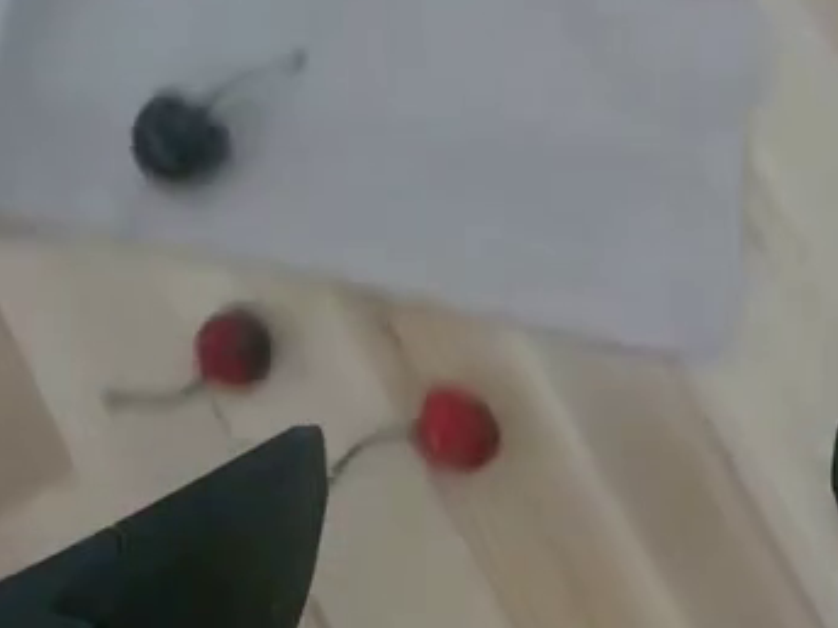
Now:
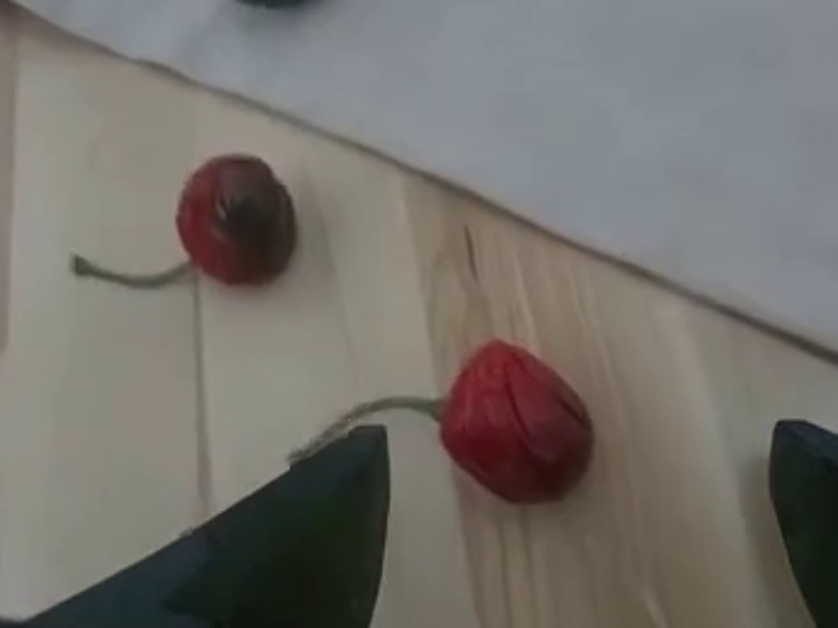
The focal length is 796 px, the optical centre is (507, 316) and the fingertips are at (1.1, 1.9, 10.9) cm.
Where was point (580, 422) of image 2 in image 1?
[492, 421]
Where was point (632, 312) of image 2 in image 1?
[500, 349]
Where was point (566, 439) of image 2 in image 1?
[491, 436]
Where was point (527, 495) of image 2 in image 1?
[467, 468]
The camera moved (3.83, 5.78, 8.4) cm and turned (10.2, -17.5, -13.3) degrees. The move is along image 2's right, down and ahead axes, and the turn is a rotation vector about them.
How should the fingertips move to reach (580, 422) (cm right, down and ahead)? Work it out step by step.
Same point in image 1: (492, 421)
Lens distortion: small
Corrected for the turn = (492, 421) rotated by (-10.2, 17.5, 13.3) degrees = (701, 600)
Shift in y = 600 − 422 = 178 px
Pixels from centre = 600 − 316 = 284 px
Depth = (focal length × move down − pixels from centre × move ahead) / shift = (796 × 5.78 − 284 × 8.4) / 178 = (4600.88 − 2385.6) / 178 = 2215.28 / 178 = 12.4 cm
Right of the camera = (x − centre x) × depth / focal length = (580 − 507) × 12.4 / 796 = 1.1 cm
Down from the camera = (y − centre y) × depth / focal length = (422 − 316) × 12.4 / 796 = 1.7 cm
From the fingertips = (right, down, depth) − fingertips = (1.1, 1.7, 12.4) − (1.1, 1.9, 10.9) = (0.0, -0.2, 1.5) cm
Between the fingers? maybe
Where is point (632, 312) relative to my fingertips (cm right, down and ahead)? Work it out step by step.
Same point in image 1: (500, 349)
Lens distortion: small
Corrected for the turn = (500, 349) rotated by (-10.2, 17.5, 13.3) degrees = (726, 525)
Shift in y = 525 − 312 = 213 px
Pixels from centre = 525 − 316 = 209 px
Depth = (focal length × move down − pixels from centre × move ahead) / shift = (796 × 5.78 − 209 × 8.4) / 213 = (4600.88 − 1755.6) / 213 = 2845.28 / 213 = 13.4 cm
Right of the camera = (x − centre x) × depth / focal length = (632 − 507) × 13.4 / 796 = 2.1 cm
Down from the camera = (y − centre y) × depth / focal length = (312 − 316) × 13.4 / 796 = -0.1 cm
From the fingertips = (right, down, depth) − fingertips = (2.1, -0.1, 13.4) − (1.1, 1.9, 10.9) = (1.0, -2.0, 2.5) cm
Between the fingers? no
